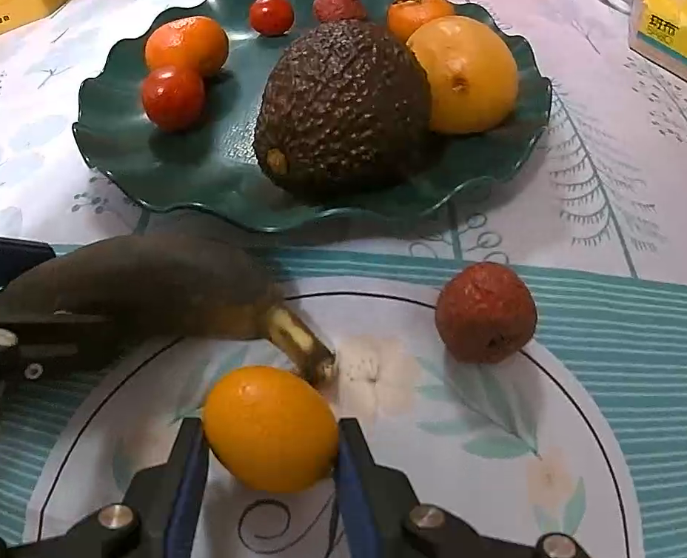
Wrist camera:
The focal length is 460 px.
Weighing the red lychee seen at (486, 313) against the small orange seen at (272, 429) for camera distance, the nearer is the small orange.
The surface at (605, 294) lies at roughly 15.8 centimetres from the camera.
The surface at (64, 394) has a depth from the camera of 13.5 centimetres.
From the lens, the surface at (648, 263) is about 16.7 centimetres away.
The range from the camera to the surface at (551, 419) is 13.2 centimetres.
